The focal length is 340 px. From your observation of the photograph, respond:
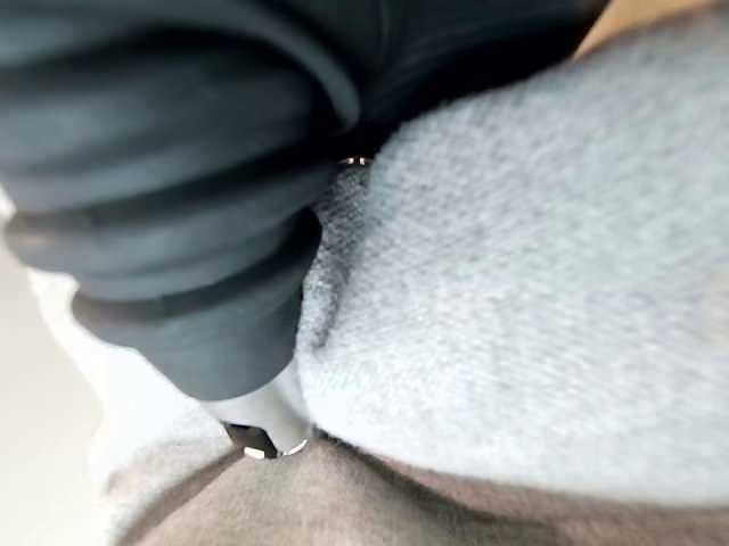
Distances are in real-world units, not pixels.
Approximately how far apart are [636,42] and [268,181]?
5.5 cm

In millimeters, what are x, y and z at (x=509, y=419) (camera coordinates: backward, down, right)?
(-59, 23, 27)

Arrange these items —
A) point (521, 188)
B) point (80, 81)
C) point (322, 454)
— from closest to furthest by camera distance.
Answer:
point (80, 81) → point (521, 188) → point (322, 454)

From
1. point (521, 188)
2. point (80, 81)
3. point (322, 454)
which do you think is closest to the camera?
point (80, 81)

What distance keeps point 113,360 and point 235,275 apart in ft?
0.27

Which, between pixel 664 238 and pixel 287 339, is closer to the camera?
pixel 664 238

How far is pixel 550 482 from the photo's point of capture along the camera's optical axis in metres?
0.06

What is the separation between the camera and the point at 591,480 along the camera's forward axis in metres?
0.06

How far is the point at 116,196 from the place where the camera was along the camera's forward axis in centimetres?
4.4

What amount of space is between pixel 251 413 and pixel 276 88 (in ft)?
0.22

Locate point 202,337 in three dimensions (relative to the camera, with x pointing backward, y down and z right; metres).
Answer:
(-0.057, 0.008, -0.025)

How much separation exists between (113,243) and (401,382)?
0.171 ft

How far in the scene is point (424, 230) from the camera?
6.1cm

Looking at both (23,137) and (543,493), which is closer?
(23,137)

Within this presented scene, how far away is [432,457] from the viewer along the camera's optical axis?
7.1cm

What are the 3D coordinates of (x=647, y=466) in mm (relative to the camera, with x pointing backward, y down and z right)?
(-53, 28, 46)

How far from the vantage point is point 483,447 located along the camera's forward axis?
0.212 ft

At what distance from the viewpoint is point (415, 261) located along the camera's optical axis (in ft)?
0.20

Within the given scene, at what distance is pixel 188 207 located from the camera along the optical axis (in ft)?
0.14

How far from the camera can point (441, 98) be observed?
0.206 ft

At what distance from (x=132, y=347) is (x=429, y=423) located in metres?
0.06
